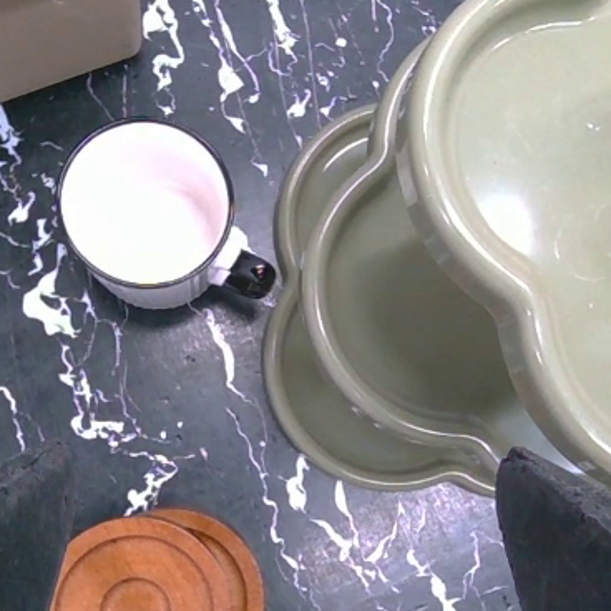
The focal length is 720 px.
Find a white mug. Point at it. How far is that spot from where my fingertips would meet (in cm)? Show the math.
Where the fingertips would meet: at (282, 451), depth ≈ 14.9 cm
White mug: at (158, 241), depth ≈ 36.1 cm
Ahead = object depth - fingertip depth = 36.1 - 14.9 = 21.2 cm
Right of the fingertips ≈ -6.6 cm
Down from the fingertips ≈ -8.0 cm
Straight-line distance = √(ahead² + right² + down²) = √(21.2² + (-6.6)² + (-8.0)²) = 23.6 cm
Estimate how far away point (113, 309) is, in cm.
45.1
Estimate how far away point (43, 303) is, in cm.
44.6
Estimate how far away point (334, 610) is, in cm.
45.5
